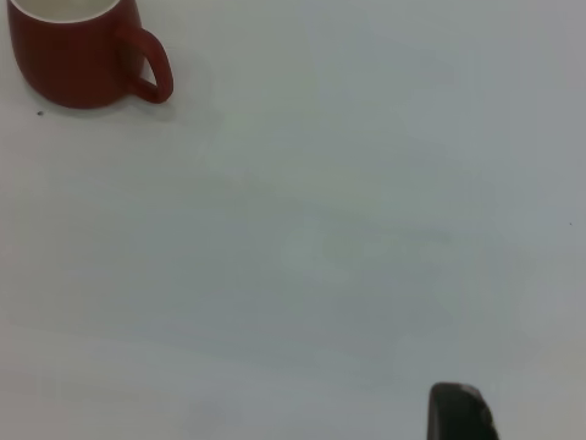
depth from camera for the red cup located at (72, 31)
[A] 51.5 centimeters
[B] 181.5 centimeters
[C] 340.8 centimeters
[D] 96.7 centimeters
[A]

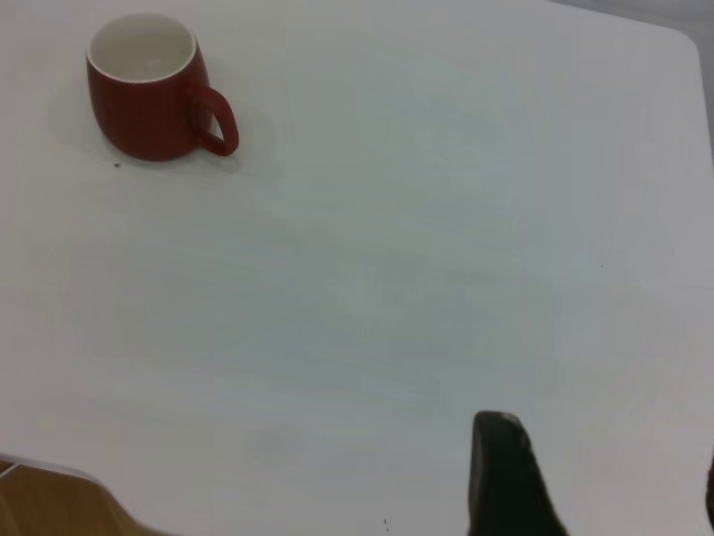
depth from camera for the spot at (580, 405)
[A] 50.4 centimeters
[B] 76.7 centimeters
[A]

